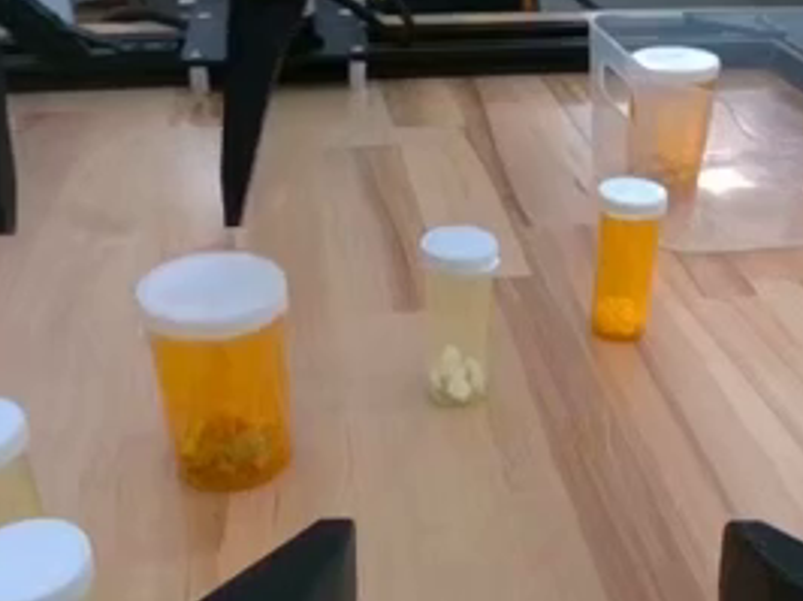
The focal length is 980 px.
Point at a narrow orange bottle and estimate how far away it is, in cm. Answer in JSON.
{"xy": [626, 261], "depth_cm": 39.1}
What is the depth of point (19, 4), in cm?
65.7
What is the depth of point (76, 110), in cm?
64.3
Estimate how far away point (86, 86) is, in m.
0.68
